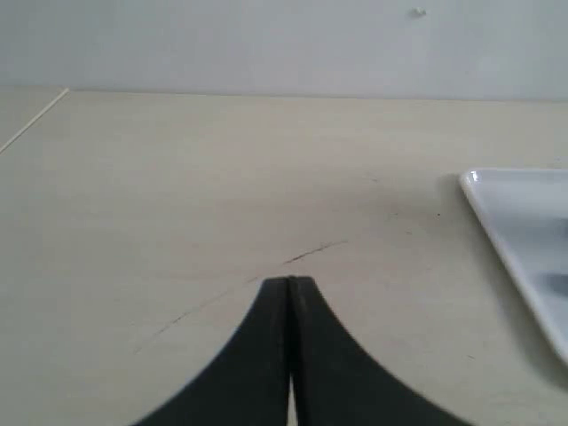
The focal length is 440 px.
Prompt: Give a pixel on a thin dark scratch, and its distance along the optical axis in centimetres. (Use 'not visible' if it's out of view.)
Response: 302,256, 38.5 centimeters

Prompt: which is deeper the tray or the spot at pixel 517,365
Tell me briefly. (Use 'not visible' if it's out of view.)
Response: the tray

